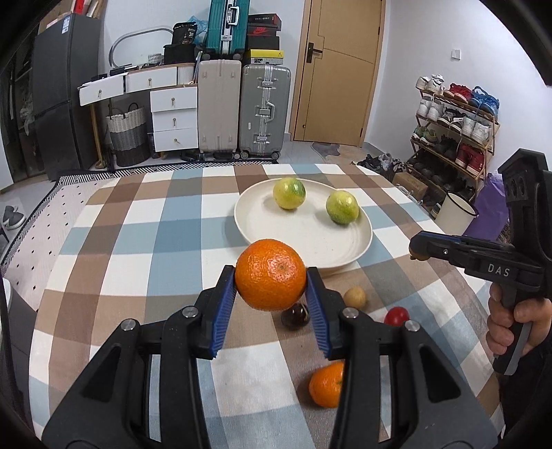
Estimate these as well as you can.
Is the red tomato at pixel <397, 315> closer to the camera than the green fruit at pixel <288, 192>? Select closer if so, farther if not.
a) farther b) closer
b)
Based on the photo, is the green fruit at pixel <288, 192> too wide to grip with fingers that open to 2 cm?
a) No b) Yes
b)
The red tomato at pixel <397, 315> stays put; to reach it, must the white plate at pixel <324, 244> move farther from the camera or closer to it?
a) farther b) closer
b)
From the camera's view, to reach the red tomato at pixel <397, 315>, which way must the green fruit at pixel <288, 192> travel horizontally?
a) left b) right
b)
